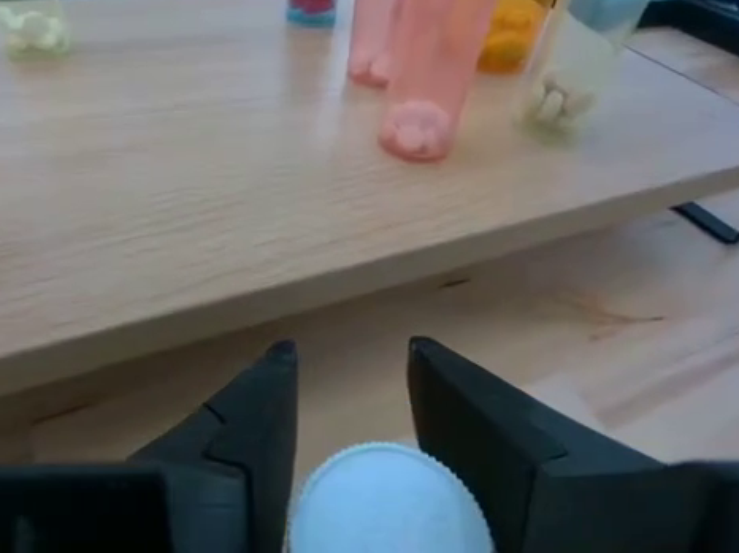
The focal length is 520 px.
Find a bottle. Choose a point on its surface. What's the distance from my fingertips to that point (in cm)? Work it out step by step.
Where the fingertips would meet: at (352, 362), depth ≈ 11.0 cm
Bottle: at (446, 11), depth ≈ 12.6 cm
Ahead = object depth − fingertip depth = 12.6 − 11.0 = 1.6 cm
Right of the fingertips ≈ 2.5 cm
Down from the fingertips ≈ -8.4 cm
Straight-line distance = √(ahead² + right² + down²) = √(1.6² + 2.5² + (-8.4)²) = 8.9 cm
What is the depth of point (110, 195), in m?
0.134
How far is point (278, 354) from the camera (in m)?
0.097
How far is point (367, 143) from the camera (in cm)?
16.0
